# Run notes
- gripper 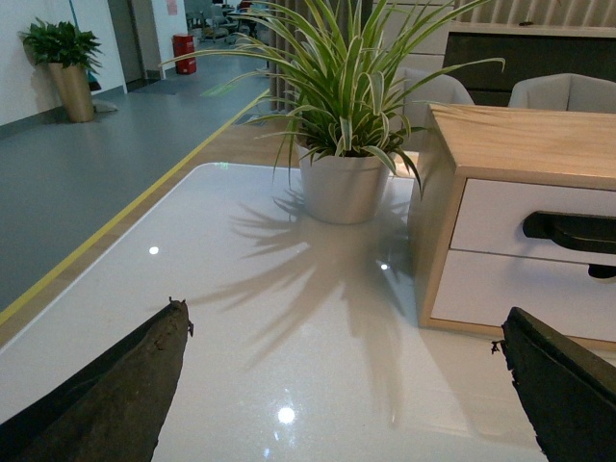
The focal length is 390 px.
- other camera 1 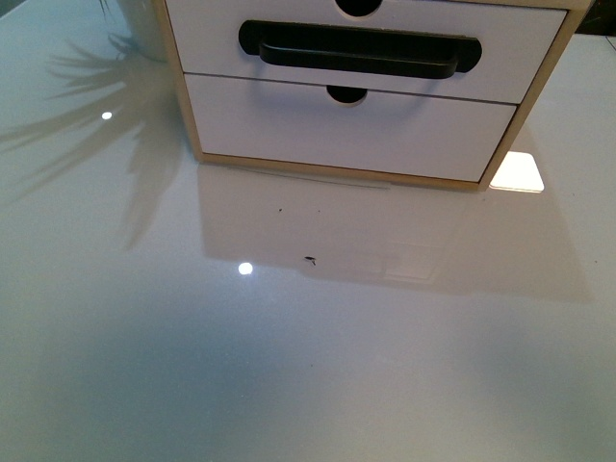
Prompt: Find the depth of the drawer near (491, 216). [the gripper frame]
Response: Approx. 37.1 cm

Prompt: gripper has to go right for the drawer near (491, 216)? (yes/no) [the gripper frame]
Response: Yes

